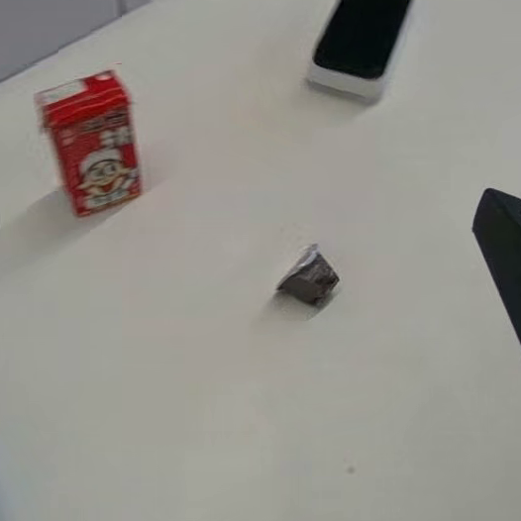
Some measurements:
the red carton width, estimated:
5 centimetres
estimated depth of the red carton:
37 centimetres
